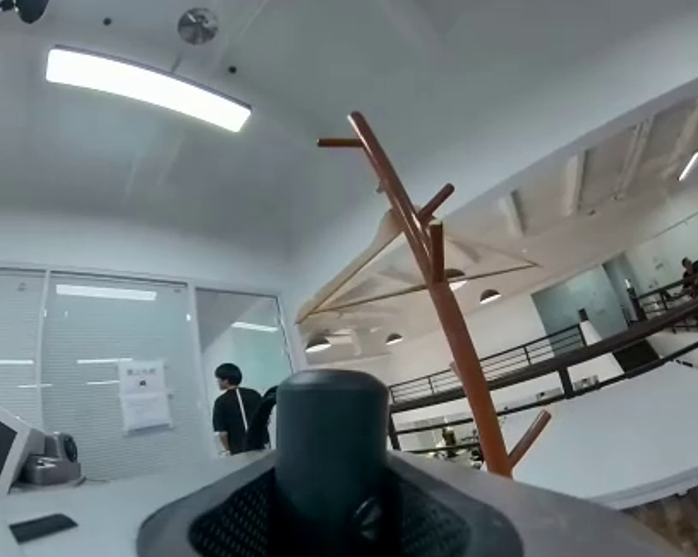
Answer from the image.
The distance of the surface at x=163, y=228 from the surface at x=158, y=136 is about 0.84 m.
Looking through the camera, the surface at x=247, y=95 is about 2.05 m away.
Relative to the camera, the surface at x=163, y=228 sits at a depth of 2.12 m.
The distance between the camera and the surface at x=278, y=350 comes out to 2.45 m.
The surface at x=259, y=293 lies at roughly 2.54 m from the camera.
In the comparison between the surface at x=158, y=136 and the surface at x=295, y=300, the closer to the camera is the surface at x=158, y=136.
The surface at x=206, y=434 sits 1.52 m from the camera.
